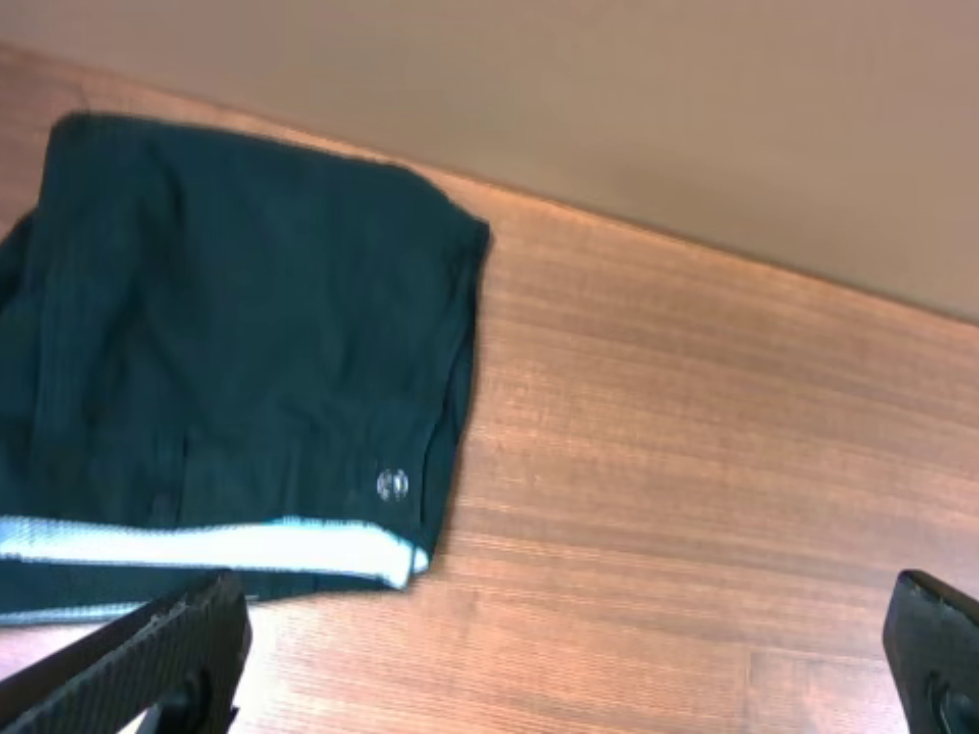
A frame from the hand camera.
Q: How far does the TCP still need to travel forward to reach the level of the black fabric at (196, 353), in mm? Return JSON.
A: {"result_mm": 240}
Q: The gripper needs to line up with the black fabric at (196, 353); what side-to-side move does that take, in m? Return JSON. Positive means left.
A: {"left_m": 0.196}
